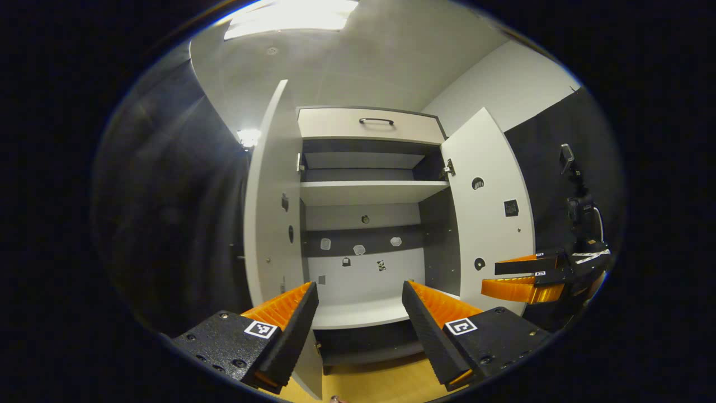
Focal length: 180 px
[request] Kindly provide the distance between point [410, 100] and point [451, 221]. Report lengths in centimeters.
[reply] 207.2 centimeters
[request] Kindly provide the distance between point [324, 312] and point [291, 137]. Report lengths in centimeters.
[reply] 60.5 centimeters
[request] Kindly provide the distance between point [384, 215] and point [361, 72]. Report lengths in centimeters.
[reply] 175.2 centimeters
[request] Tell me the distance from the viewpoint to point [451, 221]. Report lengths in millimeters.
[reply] 541 millimeters
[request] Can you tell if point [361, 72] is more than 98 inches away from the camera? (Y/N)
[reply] N
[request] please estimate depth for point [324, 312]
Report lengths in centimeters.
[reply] 50.1 centimeters
